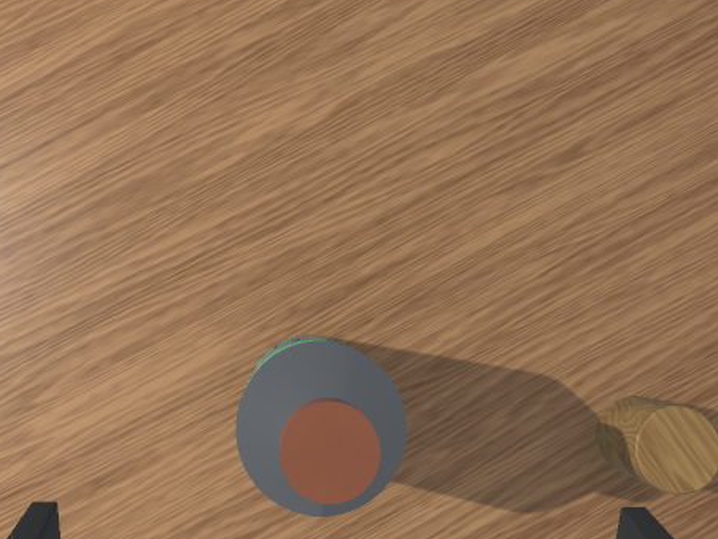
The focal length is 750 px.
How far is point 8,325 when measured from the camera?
364 millimetres

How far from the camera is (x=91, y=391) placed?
0.366 metres

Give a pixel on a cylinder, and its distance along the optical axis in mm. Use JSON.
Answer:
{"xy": [660, 444], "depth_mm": 351}

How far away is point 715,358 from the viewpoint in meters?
0.401

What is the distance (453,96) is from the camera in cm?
39.5

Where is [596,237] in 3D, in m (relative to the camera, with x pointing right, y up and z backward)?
(0.121, 0.017, -0.399)

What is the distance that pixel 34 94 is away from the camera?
372 millimetres

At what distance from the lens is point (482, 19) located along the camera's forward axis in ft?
1.311

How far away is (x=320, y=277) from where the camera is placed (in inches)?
15.04

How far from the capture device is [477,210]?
0.393m

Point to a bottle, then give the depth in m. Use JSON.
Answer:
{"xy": [321, 428], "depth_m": 0.224}

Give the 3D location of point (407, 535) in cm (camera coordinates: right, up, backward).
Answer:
(2.3, -13.2, -37.9)
